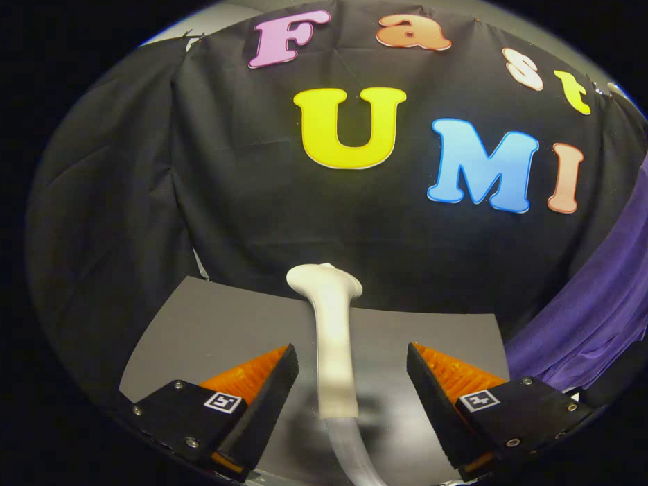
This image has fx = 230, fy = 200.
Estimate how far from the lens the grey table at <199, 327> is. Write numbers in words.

Twenty-nine centimetres

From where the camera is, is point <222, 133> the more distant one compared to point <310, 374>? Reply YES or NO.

YES

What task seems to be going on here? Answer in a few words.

Reaching for a pale, long-handled object

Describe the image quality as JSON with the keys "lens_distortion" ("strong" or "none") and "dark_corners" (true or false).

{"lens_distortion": "strong", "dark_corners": true}

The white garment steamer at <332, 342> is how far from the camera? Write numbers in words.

Twenty-one centimetres

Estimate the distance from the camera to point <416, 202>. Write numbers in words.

Sixty-two centimetres

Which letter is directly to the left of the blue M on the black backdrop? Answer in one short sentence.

The yellow U is to the left of the blue M.

